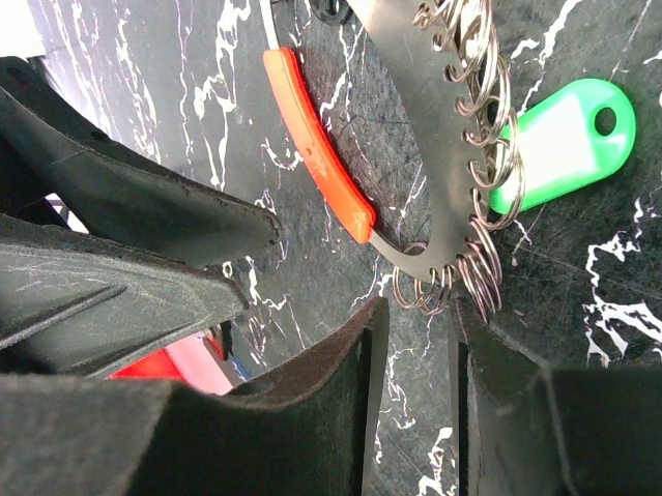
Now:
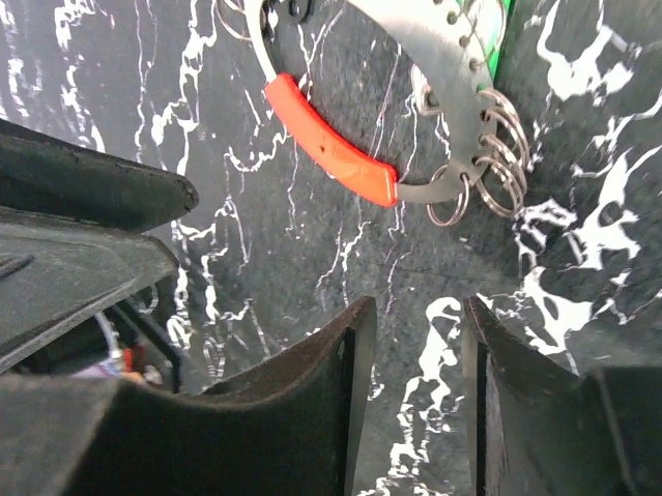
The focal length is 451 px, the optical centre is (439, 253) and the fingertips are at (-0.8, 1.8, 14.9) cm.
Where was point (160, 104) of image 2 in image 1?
[199, 76]
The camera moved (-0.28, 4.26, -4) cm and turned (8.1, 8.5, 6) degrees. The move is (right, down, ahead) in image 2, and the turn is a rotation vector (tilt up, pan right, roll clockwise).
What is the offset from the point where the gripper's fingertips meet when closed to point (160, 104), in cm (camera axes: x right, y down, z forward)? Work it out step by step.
Same point in image 1: (199, 76)
Lens distortion: small
Corrected for the turn = (199, 76) rotated by (-8.1, -8.5, -6) degrees = (103, 163)
Parallax in y = 163 - 104 = 59 px
Pixels from centre = 163 - 253 = -90 px
Depth = (focal length * move down - pixels from centre * move ahead) / parallax = (451 * 4.26 - (-90) * (-4)) / 59 = (1921.26 - 360) / 59 = 1561.26 / 59 = 26.5 cm
Right of the camera: about -16.7 cm
Down from the camera: about -8.8 cm
Offset = (right, down, depth) - fingertips = (-16.7, -8.8, 26.5) - (-0.8, 1.8, 14.9) = (-15.9, -10.6, 11.6) cm
If I closed now, would that point be between the fingertips? no
